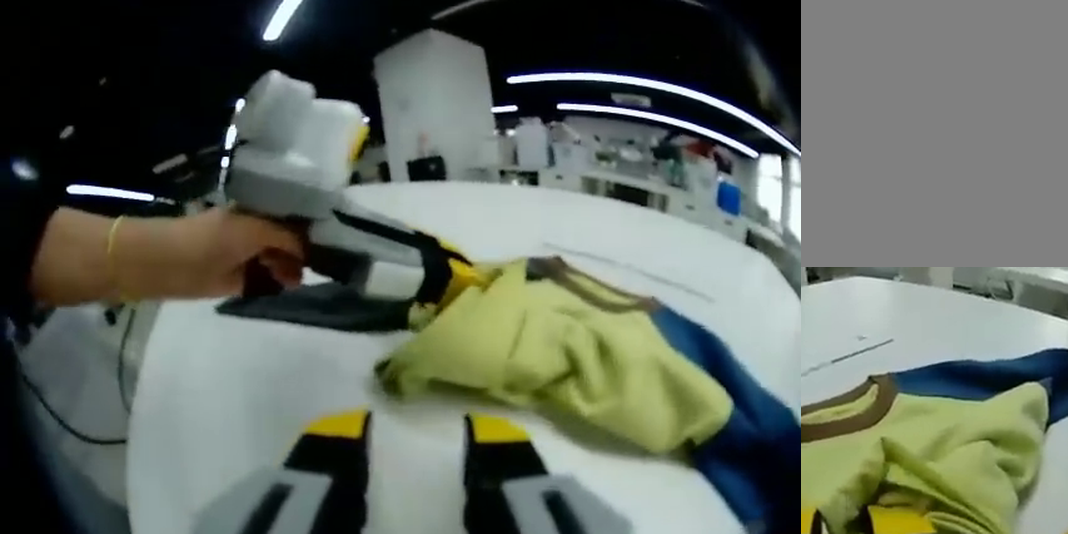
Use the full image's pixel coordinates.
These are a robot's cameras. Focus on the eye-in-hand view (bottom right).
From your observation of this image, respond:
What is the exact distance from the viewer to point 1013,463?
17.4 centimetres

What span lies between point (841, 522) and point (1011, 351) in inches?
14.83

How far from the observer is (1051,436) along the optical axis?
0.250 meters

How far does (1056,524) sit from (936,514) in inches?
4.01

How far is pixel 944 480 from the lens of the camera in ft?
0.436

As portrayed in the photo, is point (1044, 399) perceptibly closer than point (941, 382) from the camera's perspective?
Yes

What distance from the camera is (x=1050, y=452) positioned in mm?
232

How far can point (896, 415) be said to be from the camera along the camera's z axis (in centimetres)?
24.3

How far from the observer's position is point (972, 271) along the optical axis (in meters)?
4.882

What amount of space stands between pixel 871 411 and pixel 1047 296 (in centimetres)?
232.2

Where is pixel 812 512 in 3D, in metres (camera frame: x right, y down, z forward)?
(-0.046, 0.046, 0.099)

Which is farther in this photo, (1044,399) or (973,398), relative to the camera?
(973,398)

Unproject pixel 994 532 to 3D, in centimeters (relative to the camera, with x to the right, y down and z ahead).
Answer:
(3.4, 6.3, 12.6)

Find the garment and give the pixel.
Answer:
(932, 464)

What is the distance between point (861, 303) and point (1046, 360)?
46.4cm

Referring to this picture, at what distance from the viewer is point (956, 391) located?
0.285m

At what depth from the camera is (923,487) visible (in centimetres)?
12.7

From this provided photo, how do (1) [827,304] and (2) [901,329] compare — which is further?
(1) [827,304]
